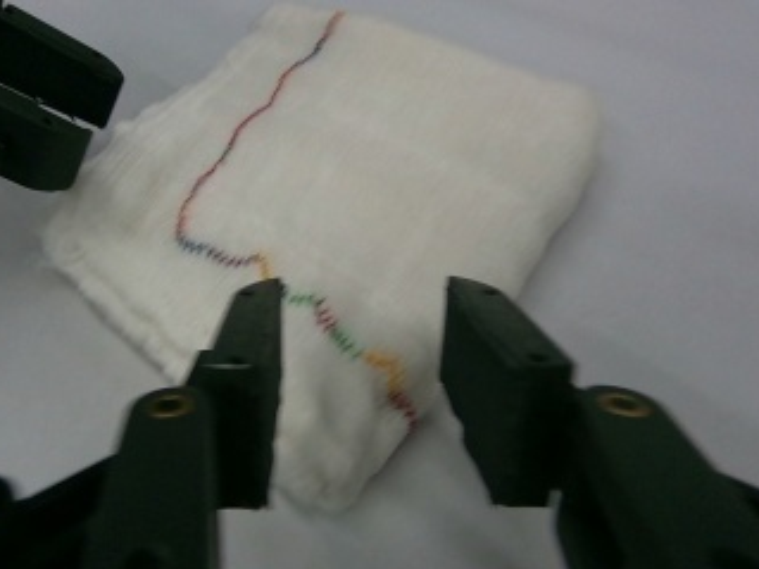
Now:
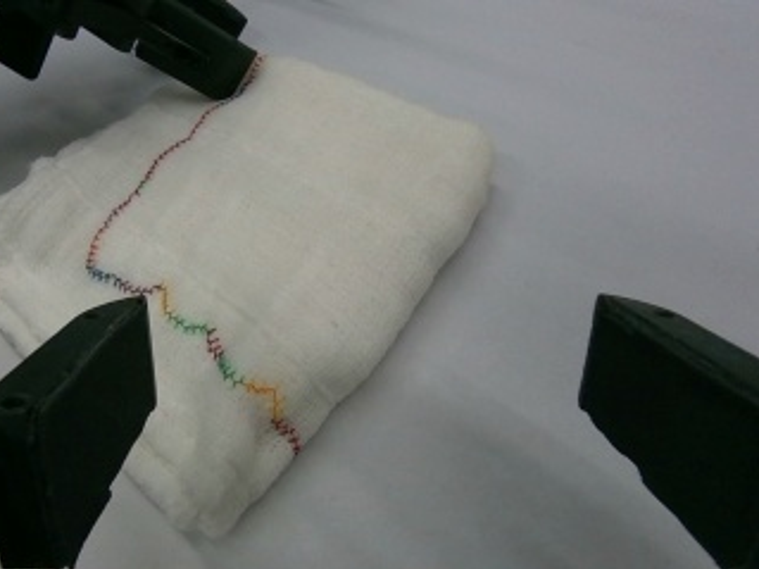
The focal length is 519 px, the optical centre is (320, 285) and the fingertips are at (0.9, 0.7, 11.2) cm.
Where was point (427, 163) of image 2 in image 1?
[533, 130]
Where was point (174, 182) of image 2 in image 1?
[261, 150]
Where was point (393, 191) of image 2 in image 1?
[500, 159]
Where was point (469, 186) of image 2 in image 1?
[582, 154]
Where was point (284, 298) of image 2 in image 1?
[395, 269]
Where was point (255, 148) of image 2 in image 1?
[344, 115]
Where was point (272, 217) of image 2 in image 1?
[372, 186]
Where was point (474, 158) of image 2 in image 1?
[583, 124]
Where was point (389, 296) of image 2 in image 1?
[504, 266]
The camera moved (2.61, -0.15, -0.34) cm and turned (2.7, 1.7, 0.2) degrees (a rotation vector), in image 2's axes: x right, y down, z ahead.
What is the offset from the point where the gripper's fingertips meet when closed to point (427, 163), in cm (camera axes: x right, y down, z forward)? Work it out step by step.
Same point in image 1: (533, 130)
Lens distortion: small
Corrected for the turn = (533, 130) rotated by (-2.7, -1.7, -0.2) degrees = (512, 157)
Shift in x = 512 - 427 = 85 px
Pixels from centre = 512 - 320 = 192 px
Depth = (focal length * move right - pixels from centre * move ahead) / shift = (519 * 2.61 - 192 * (-0.34)) / 85 = (1354.59 - (-65.28)) / 85 = 1419.87 / 85 = 16.7 cm
Right of the camera = (x - centre x) * depth / focal length = (427 - 320) * 16.7 / 519 = 3.4 cm
Down from the camera = (y - centre y) * depth / focal length = (163 - 285) * 16.7 / 519 = -3.9 cm
Offset = (right, down, depth) - fingertips = (3.4, -3.9, 16.7) - (0.9, 0.7, 11.2) = (2.5, -4.6, 5.5) cm
Between the fingers? no
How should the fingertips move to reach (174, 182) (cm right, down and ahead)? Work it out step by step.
Same point in image 1: (261, 150)
Lens distortion: small
Corrected for the turn = (261, 150) rotated by (-2.7, -1.7, -0.2) degrees = (246, 176)
Shift in x = 246 - 174 = 72 px
Pixels from centre = 246 - 320 = -74 px
Depth = (focal length * move right - pixels from centre * move ahead) / shift = (519 * 2.61 - (-74) * (-0.34)) / 72 = (1354.59 - 25.16) / 72 = 1329.43 / 72 = 18.5 cm
Right of the camera = (x - centre x) * depth / focal length = (174 - 320) * 18.5 / 519 = -5.2 cm
Down from the camera = (y - centre y) * depth / focal length = (182 - 285) * 18.5 / 519 = -3.7 cm
Offset = (right, down, depth) - fingertips = (-5.2, -3.7, 18.5) - (0.9, 0.7, 11.2) = (-6.1, -4.4, 7.3) cm
Between the fingers? no
